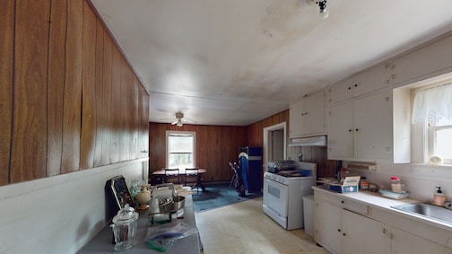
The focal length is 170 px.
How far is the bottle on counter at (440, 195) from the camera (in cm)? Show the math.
Edge pixels: (439, 186), (439, 206)
True span ≈ 19.8 cm
Span in the image = 206 - 186 = 20 px
Distance = focal length × true span / span in the image = 170 × 19.8 / 20 = 168.3 cm
